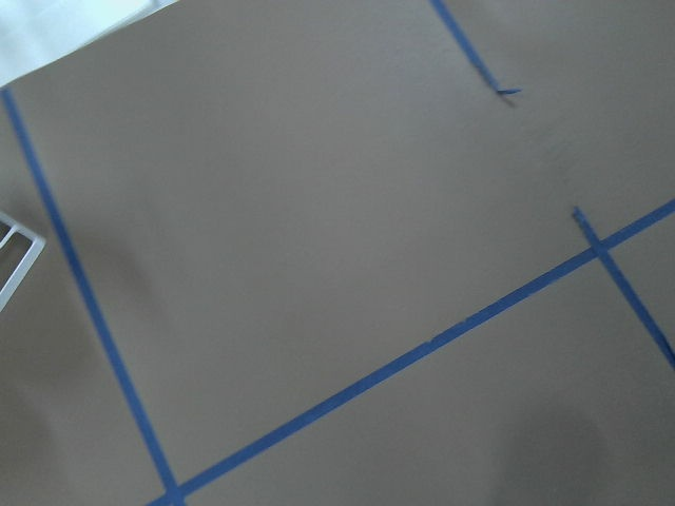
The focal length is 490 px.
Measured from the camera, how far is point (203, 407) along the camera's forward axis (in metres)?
0.40

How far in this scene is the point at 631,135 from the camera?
0.44 m

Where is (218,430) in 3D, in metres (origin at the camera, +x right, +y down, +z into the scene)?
(-0.096, 0.140, 0.394)

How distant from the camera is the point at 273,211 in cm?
42.9

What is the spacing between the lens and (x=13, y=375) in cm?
40.5

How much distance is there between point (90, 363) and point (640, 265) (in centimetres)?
46.9

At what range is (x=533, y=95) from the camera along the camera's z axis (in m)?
0.45

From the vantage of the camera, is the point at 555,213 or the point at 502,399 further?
the point at 555,213

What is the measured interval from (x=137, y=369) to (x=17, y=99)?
0.914ft

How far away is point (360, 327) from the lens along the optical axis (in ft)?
1.34

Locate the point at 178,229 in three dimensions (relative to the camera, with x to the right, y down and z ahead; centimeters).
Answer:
(-13.9, -2.3, 42.8)

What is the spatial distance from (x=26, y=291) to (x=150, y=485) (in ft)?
0.64

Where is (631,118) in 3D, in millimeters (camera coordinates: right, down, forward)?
(265, -124, 441)

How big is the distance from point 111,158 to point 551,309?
0.41 meters

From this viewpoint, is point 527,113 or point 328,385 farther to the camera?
point 527,113

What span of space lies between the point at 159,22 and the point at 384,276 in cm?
32.3

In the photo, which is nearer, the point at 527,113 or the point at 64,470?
the point at 64,470

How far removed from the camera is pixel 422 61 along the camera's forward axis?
1.495 feet

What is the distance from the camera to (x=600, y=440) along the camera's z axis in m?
0.39

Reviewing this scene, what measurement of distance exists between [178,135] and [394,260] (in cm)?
22.5

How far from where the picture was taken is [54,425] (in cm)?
39.7
